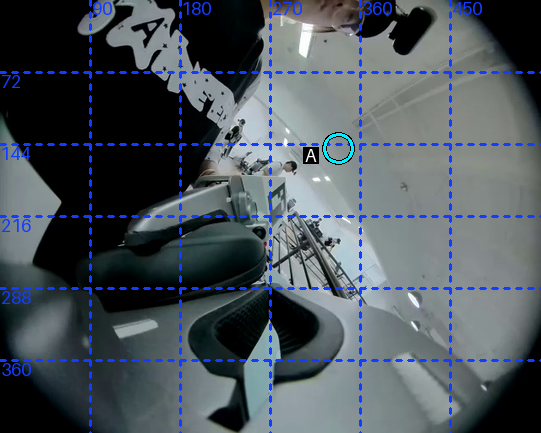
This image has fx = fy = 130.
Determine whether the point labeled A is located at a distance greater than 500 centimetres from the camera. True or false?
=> False.
